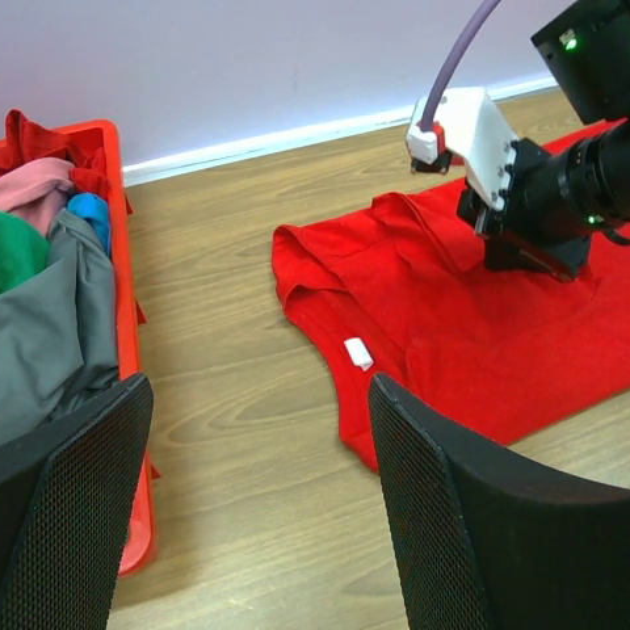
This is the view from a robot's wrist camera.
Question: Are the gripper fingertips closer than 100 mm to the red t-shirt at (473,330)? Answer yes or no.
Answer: No

